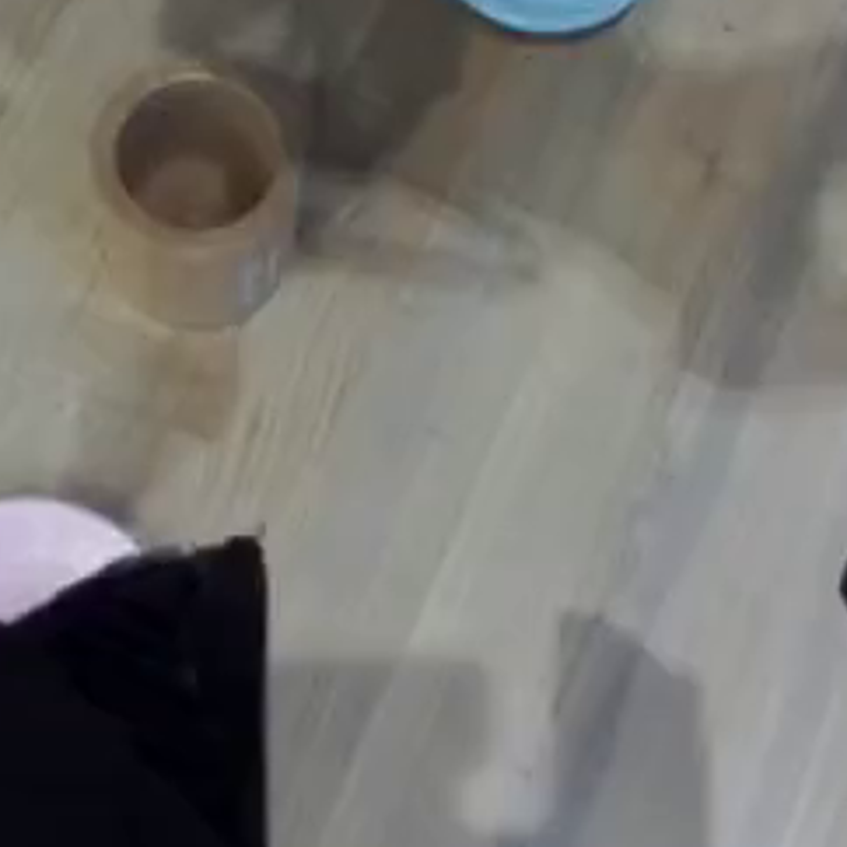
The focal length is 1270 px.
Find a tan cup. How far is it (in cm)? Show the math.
Pixel: (190, 145)
Edge pixels: (196, 68), (196, 327)
Size in pixels = 327 − 68 = 259 px
Real size ≈ 7.4 cm
Depth = focal length × real size ÷ size in pixels = 1270 × 7.4 ÷ 259 = 36.3 cm
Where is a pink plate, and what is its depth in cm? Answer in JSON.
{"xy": [26, 547], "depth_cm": 36.2}
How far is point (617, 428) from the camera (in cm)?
39.0
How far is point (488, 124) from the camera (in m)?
0.41
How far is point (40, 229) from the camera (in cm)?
39.3
